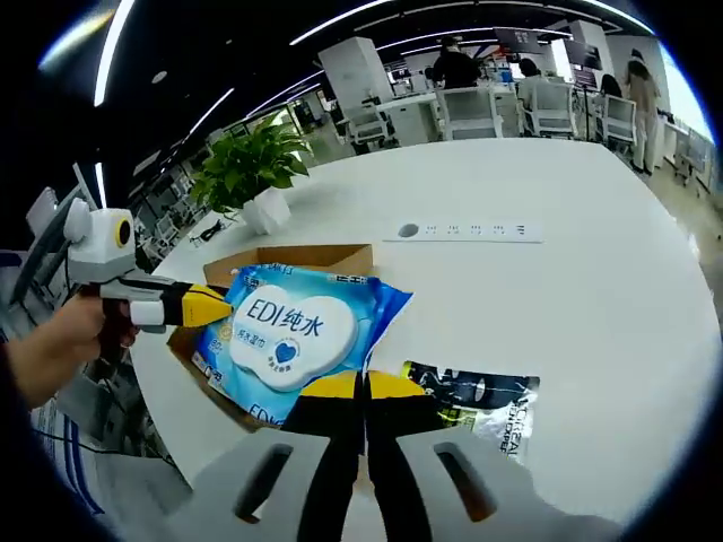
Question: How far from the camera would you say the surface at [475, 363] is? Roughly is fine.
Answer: 0.23 m

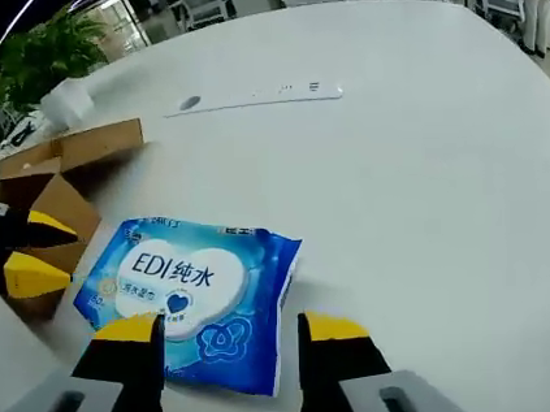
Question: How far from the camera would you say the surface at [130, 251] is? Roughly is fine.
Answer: 0.21 m

